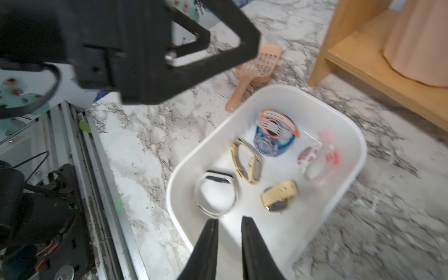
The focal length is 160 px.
The horizontal offset in the image from the tool tip to the watch near <218, 178> is 1 centimetre left.
In the pointing direction, the distance still to close between the jaws and the watch near <218, 178> is 13 centimetres.
